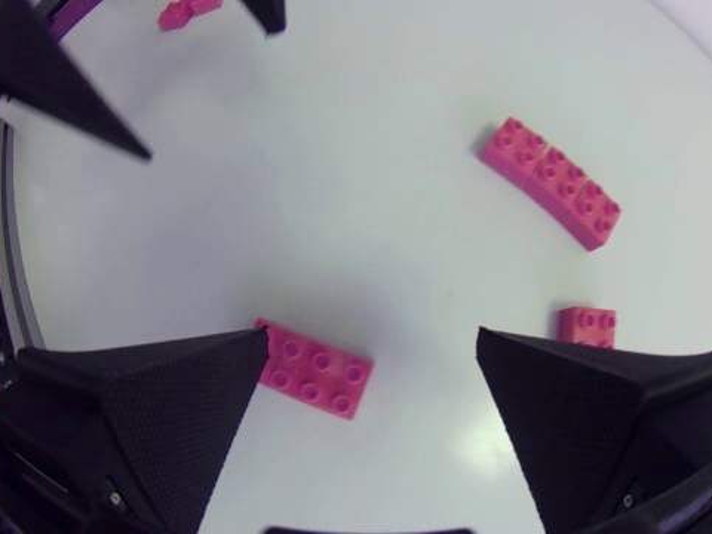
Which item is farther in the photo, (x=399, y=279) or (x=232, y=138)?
(x=232, y=138)

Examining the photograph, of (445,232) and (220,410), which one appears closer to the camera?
(220,410)

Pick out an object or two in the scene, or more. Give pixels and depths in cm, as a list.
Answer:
- red four-by-two brick [312, 368]: 15.6 cm
- long red brick [552, 183]: 16.9 cm
- shorter red brick [586, 325]: 14.8 cm

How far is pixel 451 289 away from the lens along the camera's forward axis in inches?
7.11

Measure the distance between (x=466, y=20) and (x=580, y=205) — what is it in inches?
7.73

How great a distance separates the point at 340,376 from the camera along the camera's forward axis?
155 millimetres

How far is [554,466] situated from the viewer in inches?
2.44

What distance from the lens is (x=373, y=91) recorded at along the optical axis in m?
0.213

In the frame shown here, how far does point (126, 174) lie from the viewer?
0.216 m

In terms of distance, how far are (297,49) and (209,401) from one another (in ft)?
0.846

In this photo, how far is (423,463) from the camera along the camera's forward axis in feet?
0.528

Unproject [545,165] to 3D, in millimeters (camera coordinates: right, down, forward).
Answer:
(110, -58, 168)

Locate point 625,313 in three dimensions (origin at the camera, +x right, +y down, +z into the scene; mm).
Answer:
(174, 33, 167)

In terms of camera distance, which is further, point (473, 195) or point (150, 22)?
point (150, 22)

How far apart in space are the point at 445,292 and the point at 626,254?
0.445 ft

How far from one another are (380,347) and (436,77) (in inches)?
7.43

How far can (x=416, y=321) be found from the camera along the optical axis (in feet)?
0.585

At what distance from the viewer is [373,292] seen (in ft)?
0.601
